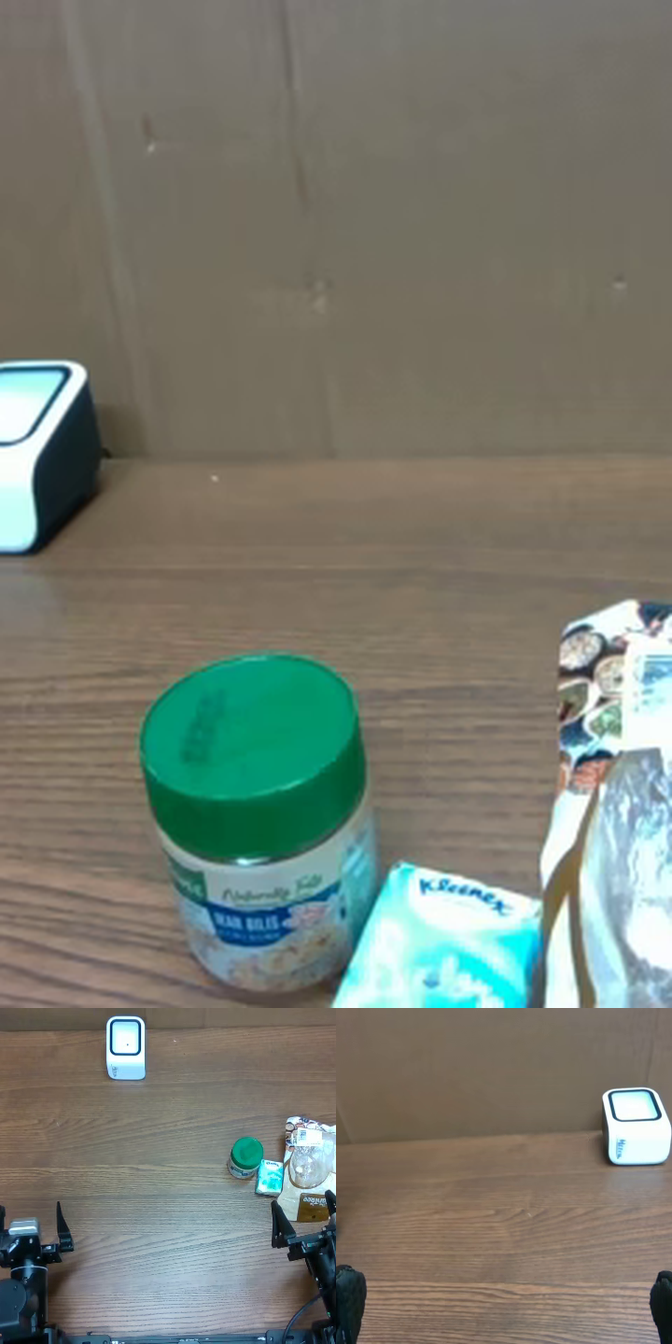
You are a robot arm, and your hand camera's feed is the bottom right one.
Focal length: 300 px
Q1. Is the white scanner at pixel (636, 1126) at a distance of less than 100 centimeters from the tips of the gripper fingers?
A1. Yes.

